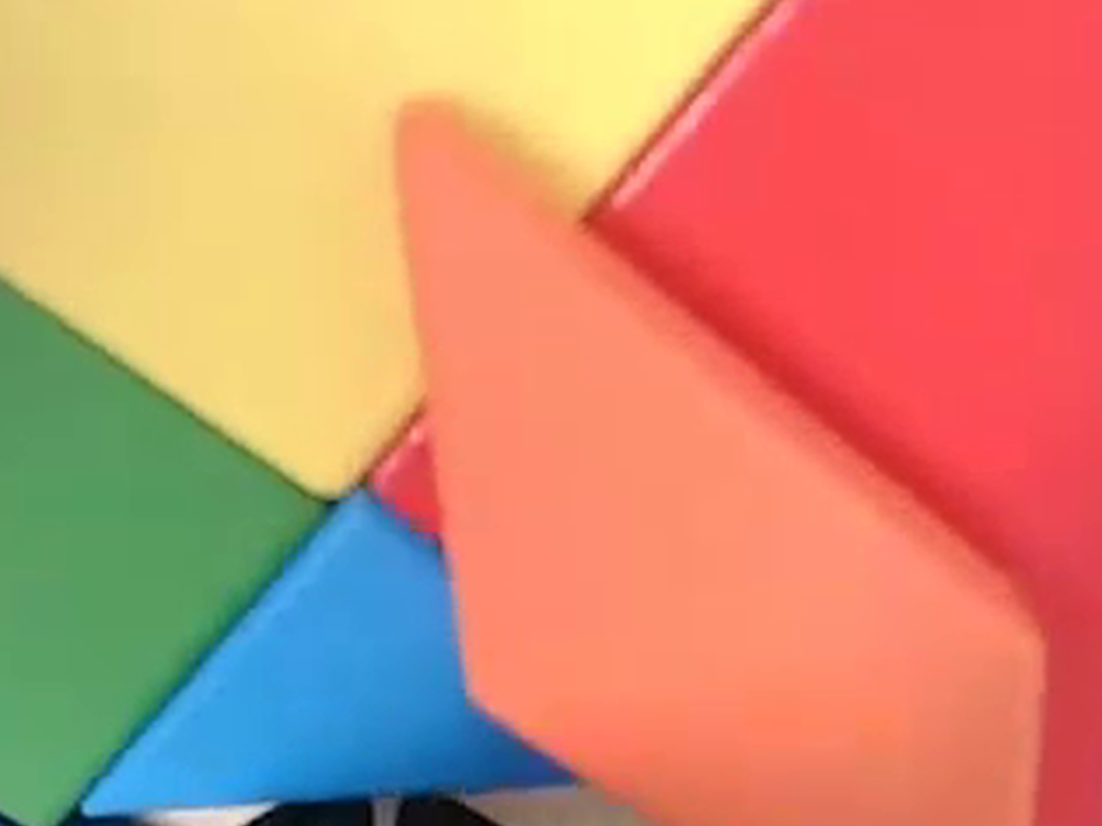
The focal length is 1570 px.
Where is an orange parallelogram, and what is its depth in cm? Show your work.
Position in the image: (694, 582)
Opposite edges: (550, 753), (832, 432)
Size in the image = √((832 - 550)² + (753 - 432)²) = 427 px
True size ≈ 2.8 cm
Depth = focal length · true size / size in the image = 1570 · 2.8 / 427 = 10.3 cm
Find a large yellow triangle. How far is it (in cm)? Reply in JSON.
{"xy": [222, 22], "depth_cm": 8.7}
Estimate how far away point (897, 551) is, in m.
0.10
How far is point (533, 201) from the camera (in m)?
0.09
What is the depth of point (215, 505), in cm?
10.2
